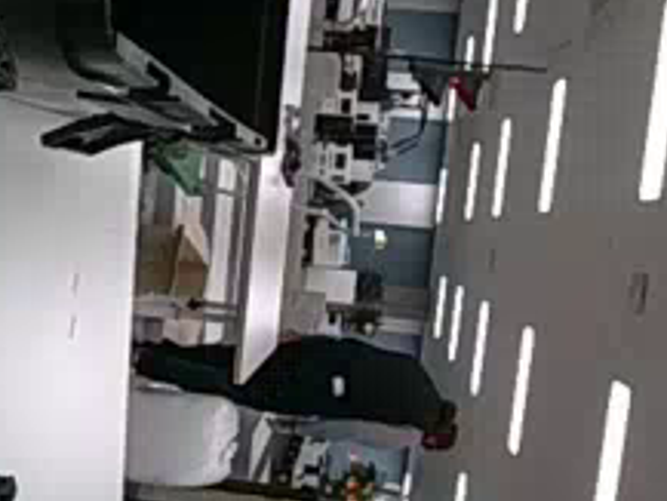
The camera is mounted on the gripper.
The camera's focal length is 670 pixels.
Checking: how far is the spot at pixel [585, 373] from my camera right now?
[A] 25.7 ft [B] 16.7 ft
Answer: [B] 16.7 ft
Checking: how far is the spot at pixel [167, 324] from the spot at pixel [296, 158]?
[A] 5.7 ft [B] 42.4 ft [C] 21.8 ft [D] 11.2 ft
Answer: [A] 5.7 ft
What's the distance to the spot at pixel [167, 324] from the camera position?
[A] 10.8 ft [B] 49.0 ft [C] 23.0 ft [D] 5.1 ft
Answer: [A] 10.8 ft
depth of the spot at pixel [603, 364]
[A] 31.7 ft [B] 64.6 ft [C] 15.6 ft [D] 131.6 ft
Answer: [C] 15.6 ft
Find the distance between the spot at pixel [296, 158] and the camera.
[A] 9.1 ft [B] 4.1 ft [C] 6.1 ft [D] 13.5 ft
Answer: [C] 6.1 ft
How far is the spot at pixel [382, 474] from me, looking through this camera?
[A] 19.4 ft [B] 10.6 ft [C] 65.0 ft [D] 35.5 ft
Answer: [D] 35.5 ft
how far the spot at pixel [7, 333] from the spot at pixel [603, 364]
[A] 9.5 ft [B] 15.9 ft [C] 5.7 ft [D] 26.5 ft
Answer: [B] 15.9 ft
